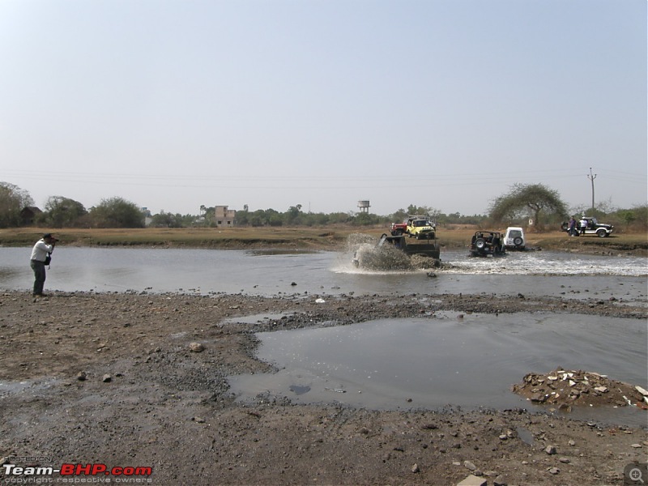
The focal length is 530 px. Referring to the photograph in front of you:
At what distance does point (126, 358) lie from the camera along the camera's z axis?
8.76 meters

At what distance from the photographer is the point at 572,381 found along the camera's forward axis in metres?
7.23

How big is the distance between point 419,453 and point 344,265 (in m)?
23.2

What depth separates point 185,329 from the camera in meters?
11.1

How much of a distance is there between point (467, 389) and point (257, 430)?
3.31 metres

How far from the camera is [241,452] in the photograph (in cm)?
536

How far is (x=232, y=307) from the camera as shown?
14.2 metres

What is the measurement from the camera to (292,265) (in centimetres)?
3002

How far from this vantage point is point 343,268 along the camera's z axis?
27.0m

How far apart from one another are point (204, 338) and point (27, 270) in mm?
20388

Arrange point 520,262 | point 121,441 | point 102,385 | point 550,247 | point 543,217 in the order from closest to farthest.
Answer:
point 121,441 → point 102,385 → point 520,262 → point 550,247 → point 543,217

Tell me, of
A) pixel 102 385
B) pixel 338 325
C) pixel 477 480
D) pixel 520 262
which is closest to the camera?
pixel 477 480

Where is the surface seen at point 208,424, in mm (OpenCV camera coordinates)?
(-1318, 2067, 6074)

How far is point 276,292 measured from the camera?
18.7 m

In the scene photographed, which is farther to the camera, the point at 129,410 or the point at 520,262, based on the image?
the point at 520,262

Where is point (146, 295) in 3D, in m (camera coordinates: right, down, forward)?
(-5.82, 1.71, 17.41)

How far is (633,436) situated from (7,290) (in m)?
19.5

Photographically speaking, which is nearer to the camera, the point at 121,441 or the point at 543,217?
the point at 121,441

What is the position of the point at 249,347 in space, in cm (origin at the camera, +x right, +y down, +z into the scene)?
(-136, 193, 979)

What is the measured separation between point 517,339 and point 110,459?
8204 mm

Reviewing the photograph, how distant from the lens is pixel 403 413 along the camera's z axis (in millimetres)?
6570

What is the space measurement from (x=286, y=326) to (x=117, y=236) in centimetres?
4766

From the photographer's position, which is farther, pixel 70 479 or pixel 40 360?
pixel 40 360
